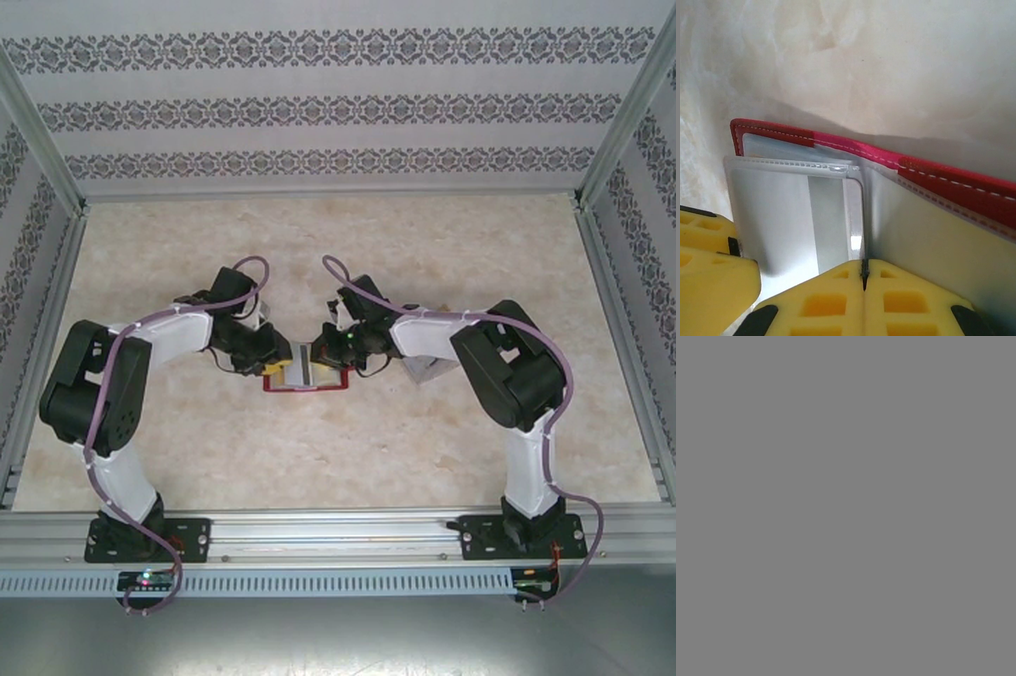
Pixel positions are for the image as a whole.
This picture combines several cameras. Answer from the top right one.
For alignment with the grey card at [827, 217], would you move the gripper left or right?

left

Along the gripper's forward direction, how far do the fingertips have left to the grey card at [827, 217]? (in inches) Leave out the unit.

0.5

